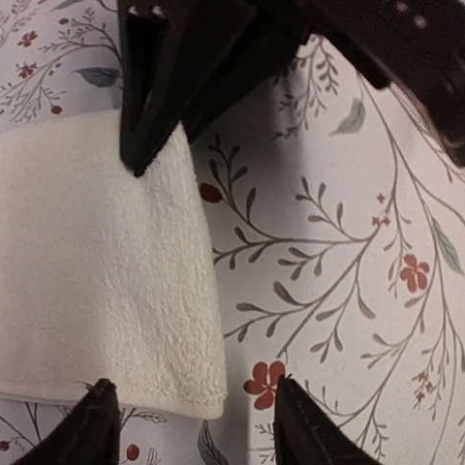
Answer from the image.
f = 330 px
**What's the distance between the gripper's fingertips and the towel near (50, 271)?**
approximately 7.9 cm

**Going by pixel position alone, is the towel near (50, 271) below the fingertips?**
no

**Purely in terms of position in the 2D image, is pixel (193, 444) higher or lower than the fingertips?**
lower

